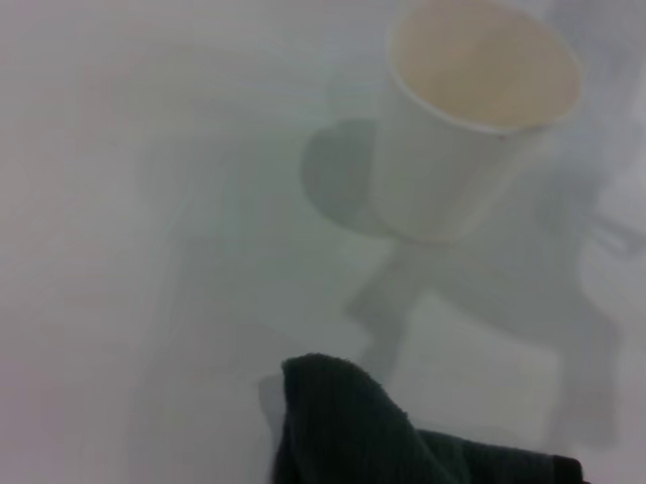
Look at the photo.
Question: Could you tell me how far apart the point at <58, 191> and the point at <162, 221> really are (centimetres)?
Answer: I'd say 4 centimetres.

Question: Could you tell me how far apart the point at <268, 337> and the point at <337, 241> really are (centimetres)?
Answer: I'd say 5 centimetres.

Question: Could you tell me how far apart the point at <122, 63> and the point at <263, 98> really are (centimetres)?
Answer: I'd say 7 centimetres.

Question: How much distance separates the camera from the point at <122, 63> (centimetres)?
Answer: 30 centimetres or so.

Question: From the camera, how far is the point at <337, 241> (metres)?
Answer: 0.26 metres or so.

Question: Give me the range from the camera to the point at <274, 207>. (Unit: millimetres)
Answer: Somewhere near 267 millimetres.

